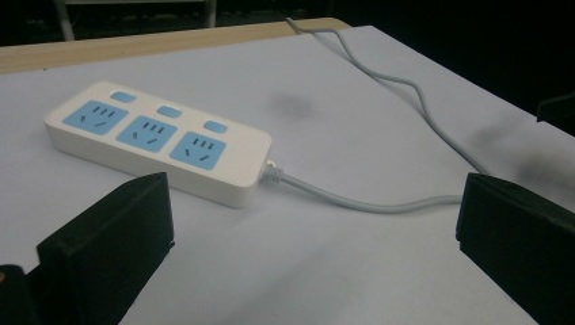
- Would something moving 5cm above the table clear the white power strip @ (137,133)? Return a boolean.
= true
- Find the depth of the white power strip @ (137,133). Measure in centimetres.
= 22.7
